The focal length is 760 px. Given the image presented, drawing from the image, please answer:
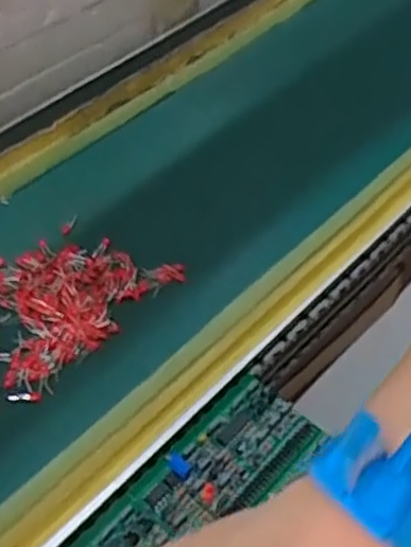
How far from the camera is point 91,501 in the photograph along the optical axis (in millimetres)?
329

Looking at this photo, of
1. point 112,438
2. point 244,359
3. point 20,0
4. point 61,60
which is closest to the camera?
point 112,438

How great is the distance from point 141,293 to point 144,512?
11.3cm

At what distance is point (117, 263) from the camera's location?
0.409 m

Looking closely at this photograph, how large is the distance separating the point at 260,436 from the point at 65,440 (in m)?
0.089

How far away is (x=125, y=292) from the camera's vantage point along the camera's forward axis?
39.7 centimetres

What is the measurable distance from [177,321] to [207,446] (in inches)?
2.90

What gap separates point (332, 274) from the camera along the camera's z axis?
1.372 feet

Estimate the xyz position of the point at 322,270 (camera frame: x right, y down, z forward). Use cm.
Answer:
(6.3, -0.2, 41.5)

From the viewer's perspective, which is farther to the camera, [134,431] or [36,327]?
[36,327]

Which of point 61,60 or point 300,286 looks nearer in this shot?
point 300,286

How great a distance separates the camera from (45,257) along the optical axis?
0.412 m

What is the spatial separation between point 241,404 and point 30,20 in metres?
0.341

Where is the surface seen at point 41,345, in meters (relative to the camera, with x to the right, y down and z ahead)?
(-0.081, 0.035, 0.372)

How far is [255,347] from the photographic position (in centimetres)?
38.3

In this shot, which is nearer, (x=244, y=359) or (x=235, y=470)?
(x=235, y=470)

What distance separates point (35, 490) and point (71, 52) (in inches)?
15.63

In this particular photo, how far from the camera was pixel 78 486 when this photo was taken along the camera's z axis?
1.079ft

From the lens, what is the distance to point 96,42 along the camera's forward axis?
61.5 centimetres

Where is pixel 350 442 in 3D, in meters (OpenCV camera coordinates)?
(0.045, 0.052, 0.241)

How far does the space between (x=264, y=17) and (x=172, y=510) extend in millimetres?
386

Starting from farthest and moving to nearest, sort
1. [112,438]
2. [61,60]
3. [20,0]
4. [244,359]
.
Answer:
1. [61,60]
2. [20,0]
3. [244,359]
4. [112,438]

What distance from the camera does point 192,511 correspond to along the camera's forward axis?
1.092 ft
